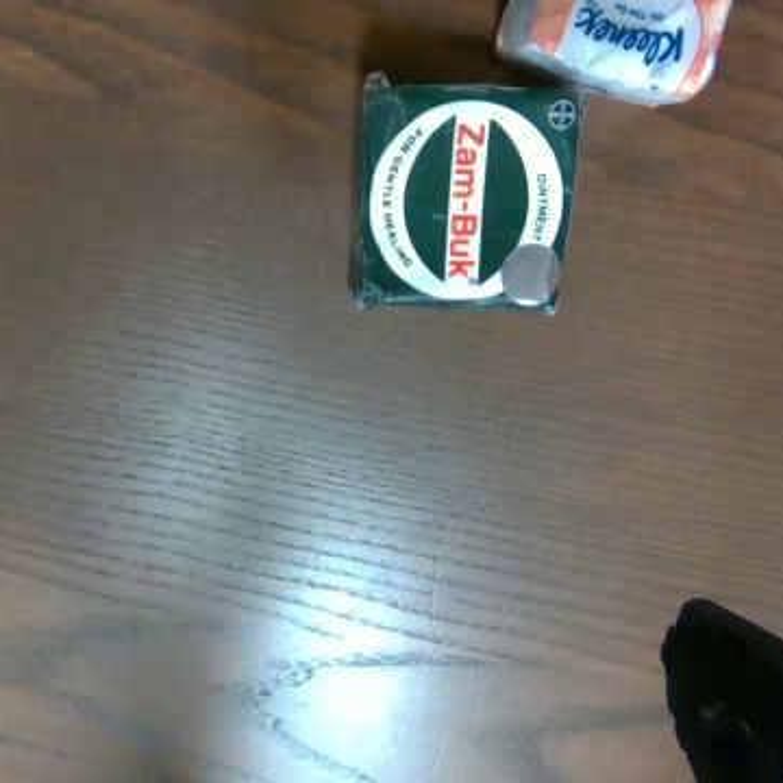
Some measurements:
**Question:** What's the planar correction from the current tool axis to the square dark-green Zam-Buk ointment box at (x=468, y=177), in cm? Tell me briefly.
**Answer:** 4.3 cm right and 3.9 cm up, roughly.

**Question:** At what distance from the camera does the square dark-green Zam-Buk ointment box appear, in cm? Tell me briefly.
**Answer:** 19.9 cm or so.

